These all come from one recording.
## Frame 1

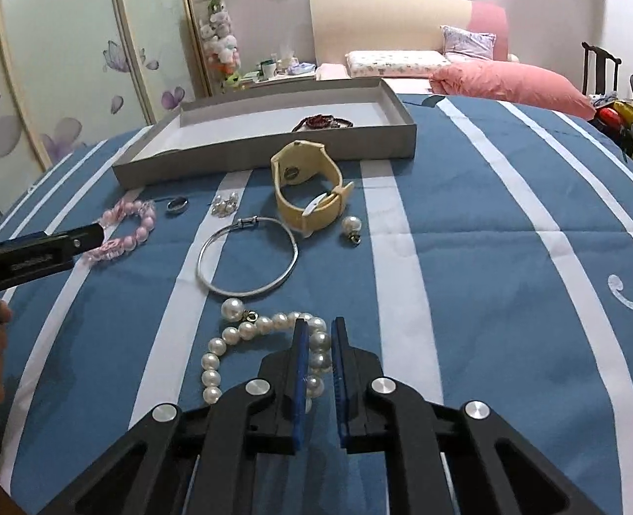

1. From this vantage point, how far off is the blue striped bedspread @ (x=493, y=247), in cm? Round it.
~18 cm
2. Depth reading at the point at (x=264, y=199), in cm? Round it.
~24 cm
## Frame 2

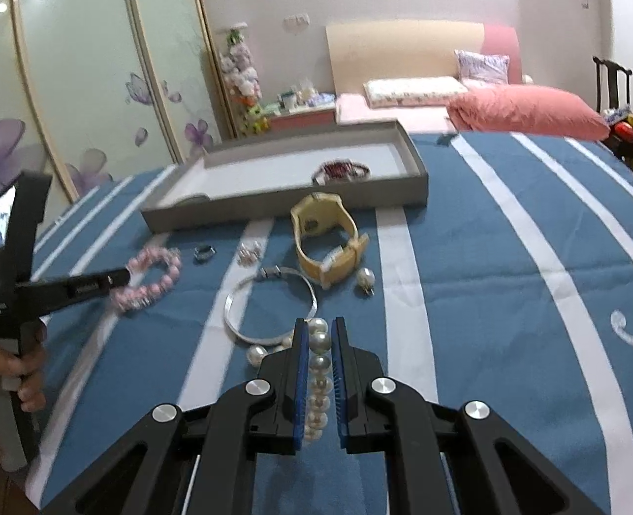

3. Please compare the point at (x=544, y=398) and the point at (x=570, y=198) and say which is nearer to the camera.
the point at (x=544, y=398)
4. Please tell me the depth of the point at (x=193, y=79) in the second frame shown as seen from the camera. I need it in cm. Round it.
~166 cm
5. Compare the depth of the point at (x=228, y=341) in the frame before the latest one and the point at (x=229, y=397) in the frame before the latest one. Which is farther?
the point at (x=228, y=341) in the frame before the latest one
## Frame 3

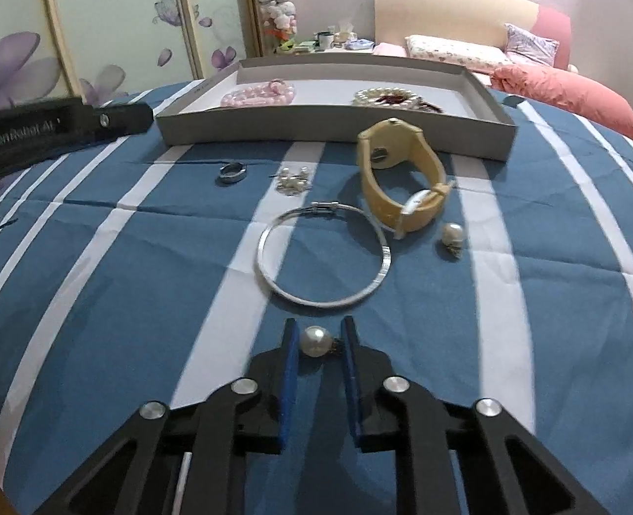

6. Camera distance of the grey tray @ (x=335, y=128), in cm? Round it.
~23 cm
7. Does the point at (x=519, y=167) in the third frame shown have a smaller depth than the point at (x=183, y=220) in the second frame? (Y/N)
Y
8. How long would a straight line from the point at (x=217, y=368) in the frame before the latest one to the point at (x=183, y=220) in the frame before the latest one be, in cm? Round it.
~20 cm
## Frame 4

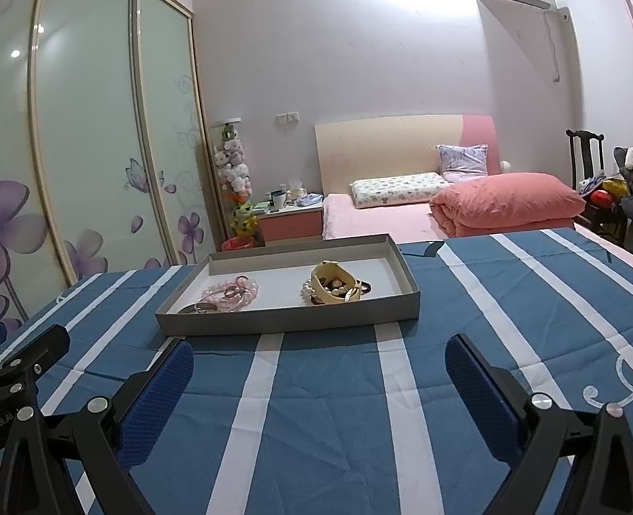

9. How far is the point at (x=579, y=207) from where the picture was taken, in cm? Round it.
~99 cm
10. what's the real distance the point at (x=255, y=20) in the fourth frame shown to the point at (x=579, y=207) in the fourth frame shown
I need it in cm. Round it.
~254 cm
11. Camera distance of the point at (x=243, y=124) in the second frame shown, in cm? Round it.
~211 cm
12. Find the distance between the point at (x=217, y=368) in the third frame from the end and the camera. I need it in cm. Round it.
~18 cm
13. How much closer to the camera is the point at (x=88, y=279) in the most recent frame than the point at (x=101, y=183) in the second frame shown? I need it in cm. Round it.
42 cm
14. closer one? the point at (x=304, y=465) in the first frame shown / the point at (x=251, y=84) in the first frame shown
the point at (x=304, y=465) in the first frame shown
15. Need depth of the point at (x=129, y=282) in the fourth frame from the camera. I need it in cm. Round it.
~55 cm
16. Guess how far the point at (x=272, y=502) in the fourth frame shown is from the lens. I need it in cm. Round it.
~15 cm
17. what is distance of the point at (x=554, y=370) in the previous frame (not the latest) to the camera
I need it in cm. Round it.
~10 cm
